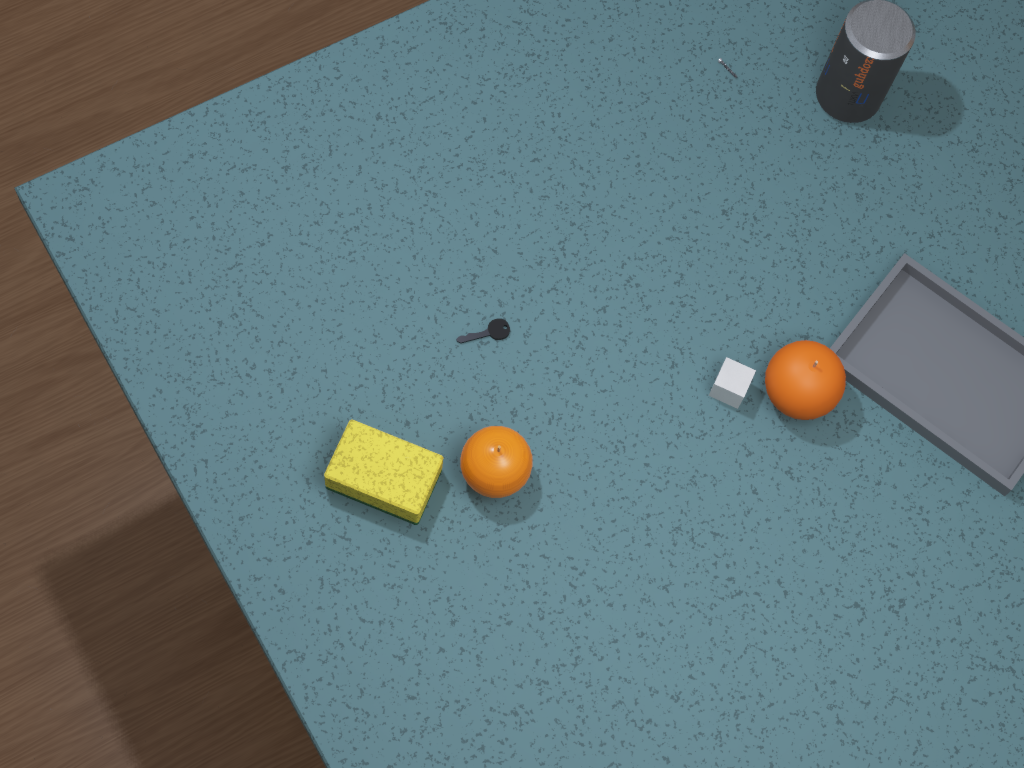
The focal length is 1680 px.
Roughly how far is the point at 799,348 from the point at 828,651 in the actual scene? (Unit: meters)
0.3
The key at 491,331 is how far from the tray at 941,370? (Unit: meters)
0.4
Range to the can at 865,60? (Unit: meters)
1.5
Tell me how far it is between the can at 865,60 and the cube at 732,383. (Unit: meters)
0.3
How much distance separates the camera from the tray at 941,370? (Unit: meters)
1.6
Give me the range from the camera to the cube at 732,383. (Unit: meters)
1.5
Judge whether the key at 491,331 lies more than 3 meters away from the camera. True or false?
False
